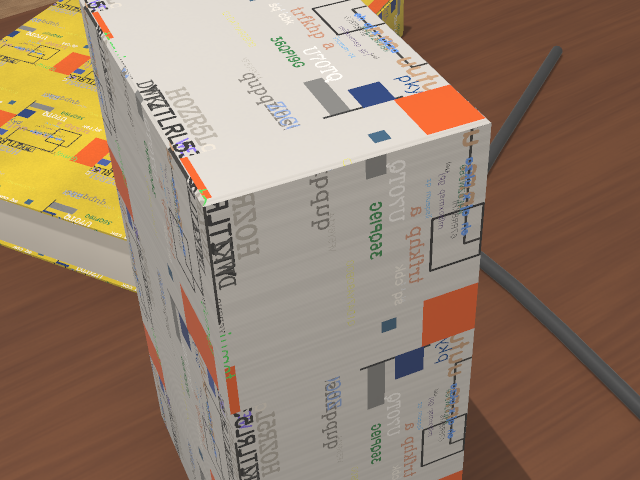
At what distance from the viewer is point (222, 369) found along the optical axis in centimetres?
23.3

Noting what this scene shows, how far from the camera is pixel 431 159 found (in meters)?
0.220

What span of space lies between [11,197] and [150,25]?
19.9 cm

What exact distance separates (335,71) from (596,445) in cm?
18.8

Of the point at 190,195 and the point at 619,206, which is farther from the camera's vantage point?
the point at 619,206

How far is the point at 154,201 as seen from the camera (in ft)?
0.831

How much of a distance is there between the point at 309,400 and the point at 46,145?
0.843 feet

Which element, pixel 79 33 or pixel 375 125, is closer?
pixel 375 125

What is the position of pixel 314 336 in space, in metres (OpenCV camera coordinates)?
(-0.001, 0.022, 0.237)

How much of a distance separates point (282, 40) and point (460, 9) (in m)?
0.379

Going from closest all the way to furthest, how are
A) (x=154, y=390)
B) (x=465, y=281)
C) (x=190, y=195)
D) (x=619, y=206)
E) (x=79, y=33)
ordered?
(x=190, y=195) < (x=465, y=281) < (x=154, y=390) < (x=619, y=206) < (x=79, y=33)

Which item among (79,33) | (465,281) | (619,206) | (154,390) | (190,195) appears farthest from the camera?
(79,33)

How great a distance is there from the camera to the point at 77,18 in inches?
21.81

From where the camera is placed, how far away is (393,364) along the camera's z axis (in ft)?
0.835

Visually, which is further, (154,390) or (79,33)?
(79,33)

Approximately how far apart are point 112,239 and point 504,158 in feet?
0.621

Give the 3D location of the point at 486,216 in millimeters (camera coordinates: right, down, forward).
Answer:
(73, -10, 459)

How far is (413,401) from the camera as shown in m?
0.267

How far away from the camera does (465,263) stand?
0.800 feet

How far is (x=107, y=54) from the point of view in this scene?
0.836 ft

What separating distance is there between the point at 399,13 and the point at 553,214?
172 millimetres

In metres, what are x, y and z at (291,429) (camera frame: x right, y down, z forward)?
(-0.007, 0.046, 0.253)

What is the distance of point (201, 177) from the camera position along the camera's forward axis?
0.208 meters
